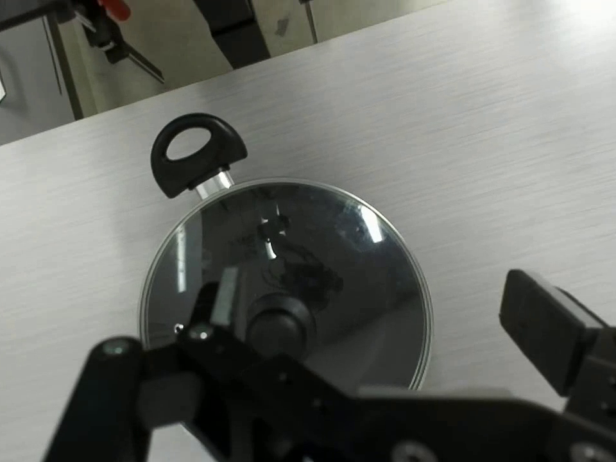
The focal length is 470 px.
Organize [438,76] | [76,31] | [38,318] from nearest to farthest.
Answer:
[438,76], [38,318], [76,31]

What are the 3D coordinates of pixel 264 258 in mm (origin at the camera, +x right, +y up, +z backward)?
(-38, -24, -405)

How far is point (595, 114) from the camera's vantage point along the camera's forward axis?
48.0 cm

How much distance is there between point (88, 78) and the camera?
4.516 ft

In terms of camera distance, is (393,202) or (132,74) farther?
(132,74)

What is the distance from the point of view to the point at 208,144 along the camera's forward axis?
40.0cm

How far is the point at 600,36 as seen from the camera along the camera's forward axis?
0.476 m

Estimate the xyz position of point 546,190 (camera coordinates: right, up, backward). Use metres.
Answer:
(0.239, 0.040, -0.487)

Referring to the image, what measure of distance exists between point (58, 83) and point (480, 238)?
1181mm

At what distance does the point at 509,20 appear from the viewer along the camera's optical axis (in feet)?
1.574

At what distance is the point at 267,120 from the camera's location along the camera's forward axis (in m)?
0.500

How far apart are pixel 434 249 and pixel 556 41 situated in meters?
0.236

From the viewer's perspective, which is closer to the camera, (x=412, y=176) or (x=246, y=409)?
(x=246, y=409)

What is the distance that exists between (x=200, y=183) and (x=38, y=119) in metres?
0.909

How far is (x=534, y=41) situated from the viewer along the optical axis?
1.573 ft

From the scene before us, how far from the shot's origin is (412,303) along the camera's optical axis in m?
0.397

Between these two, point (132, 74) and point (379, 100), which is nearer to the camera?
point (379, 100)

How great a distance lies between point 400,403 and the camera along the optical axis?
0.097 meters

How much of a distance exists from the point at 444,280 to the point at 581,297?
135 millimetres

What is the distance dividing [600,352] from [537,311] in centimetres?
3.3

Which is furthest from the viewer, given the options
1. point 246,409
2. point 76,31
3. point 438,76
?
point 76,31

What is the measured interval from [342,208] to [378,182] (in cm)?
12.2

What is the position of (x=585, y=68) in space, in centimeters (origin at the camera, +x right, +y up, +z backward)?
(27.2, 16.0, -47.8)
